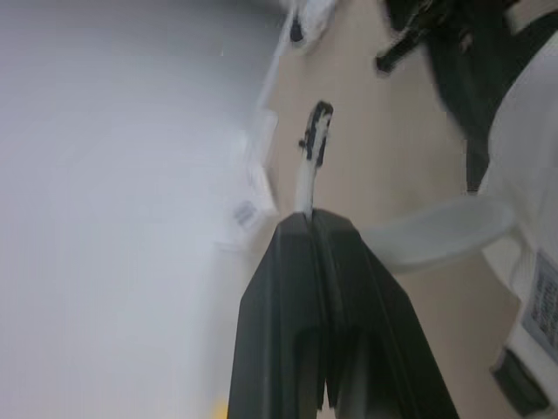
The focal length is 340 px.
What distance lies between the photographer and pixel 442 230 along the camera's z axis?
9.8cm

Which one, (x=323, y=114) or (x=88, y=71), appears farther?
(x=88, y=71)

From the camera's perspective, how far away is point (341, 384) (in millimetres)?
61

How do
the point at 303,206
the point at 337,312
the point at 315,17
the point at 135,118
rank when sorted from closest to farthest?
the point at 337,312
the point at 303,206
the point at 315,17
the point at 135,118

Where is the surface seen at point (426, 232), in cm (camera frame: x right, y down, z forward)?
(4.2, 0.7, 9.9)

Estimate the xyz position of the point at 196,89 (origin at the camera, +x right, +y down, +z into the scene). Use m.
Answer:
(-0.201, -0.283, 0.819)

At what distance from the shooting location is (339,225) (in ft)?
0.252

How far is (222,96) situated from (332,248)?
823 millimetres

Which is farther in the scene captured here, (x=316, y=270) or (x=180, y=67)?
(x=180, y=67)

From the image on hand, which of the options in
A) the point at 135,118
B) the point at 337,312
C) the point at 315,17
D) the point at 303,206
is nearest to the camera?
the point at 337,312

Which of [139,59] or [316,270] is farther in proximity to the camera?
[139,59]

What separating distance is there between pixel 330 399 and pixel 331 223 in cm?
3.6

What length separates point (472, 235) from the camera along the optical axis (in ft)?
0.316

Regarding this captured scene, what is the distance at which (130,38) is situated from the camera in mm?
818

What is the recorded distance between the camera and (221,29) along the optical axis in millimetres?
873

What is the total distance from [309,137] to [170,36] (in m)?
0.881

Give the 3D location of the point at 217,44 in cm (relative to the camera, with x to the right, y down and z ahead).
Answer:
(-15.9, -41.0, 86.0)

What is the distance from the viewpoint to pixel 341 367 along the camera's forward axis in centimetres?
6.1

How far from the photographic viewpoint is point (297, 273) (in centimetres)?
6.6

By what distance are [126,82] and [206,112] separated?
0.637ft

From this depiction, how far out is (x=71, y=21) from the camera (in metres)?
0.805

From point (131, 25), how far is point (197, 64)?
0.184 m

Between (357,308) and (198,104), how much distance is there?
823 mm
